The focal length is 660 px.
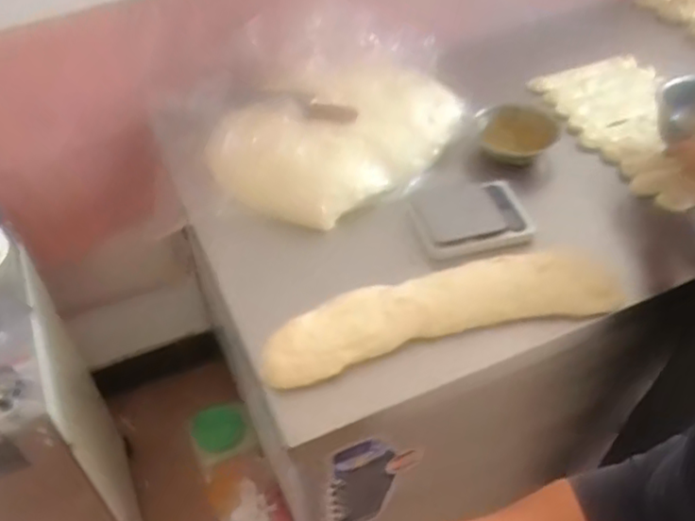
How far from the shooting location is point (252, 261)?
1203mm

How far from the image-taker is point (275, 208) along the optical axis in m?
1.104

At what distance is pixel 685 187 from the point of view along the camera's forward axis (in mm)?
1012

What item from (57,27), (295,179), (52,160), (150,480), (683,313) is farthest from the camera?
(150,480)

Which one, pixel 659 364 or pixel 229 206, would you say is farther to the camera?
pixel 229 206

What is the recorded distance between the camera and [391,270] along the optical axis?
1.160 meters

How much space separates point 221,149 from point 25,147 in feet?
1.443

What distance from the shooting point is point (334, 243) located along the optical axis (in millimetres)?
1126

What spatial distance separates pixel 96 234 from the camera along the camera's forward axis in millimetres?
1439

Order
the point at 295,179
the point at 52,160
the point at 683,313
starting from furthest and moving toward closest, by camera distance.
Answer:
the point at 52,160 > the point at 295,179 > the point at 683,313

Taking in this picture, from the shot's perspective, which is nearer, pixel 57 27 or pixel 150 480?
pixel 57 27

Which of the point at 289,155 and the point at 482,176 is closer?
the point at 289,155

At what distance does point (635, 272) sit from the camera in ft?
3.303

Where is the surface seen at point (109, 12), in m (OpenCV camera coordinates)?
(-0.437, -0.455, 1.202)

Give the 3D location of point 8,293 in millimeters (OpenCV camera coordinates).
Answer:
(-536, 52, 1037)

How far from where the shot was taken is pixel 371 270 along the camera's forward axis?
1160mm

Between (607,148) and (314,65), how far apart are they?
0.601 m

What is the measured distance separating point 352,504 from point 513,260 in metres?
0.444

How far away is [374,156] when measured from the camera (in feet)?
3.760

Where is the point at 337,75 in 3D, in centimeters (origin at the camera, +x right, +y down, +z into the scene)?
(-2.0, -37.5, 133.2)

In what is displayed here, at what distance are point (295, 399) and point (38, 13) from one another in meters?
0.868

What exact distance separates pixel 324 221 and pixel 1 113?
68.5cm

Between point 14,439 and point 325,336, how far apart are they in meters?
0.447
